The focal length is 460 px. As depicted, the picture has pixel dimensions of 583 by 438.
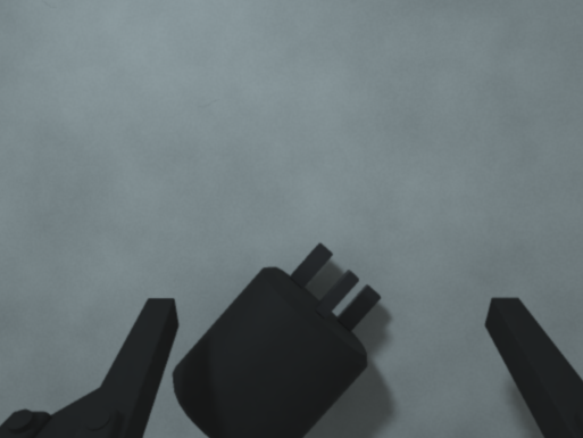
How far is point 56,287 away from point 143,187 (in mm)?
52

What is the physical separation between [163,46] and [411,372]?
0.505ft

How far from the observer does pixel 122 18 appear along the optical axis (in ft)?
0.583

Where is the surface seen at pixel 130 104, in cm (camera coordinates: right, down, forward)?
(-6.2, -4.4, 17.7)

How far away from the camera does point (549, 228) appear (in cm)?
16.7

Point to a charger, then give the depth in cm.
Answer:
[274, 363], 13.2 cm

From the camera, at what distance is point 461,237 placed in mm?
169

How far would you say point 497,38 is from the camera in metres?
0.169

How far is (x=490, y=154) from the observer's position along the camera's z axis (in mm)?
169

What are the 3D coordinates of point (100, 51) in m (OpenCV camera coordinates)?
(-0.073, -0.064, 0.178)

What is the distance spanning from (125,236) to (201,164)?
0.040 metres

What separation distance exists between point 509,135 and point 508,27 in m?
0.039

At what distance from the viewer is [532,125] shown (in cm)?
16.8

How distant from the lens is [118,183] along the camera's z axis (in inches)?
6.96

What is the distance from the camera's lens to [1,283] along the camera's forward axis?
179mm
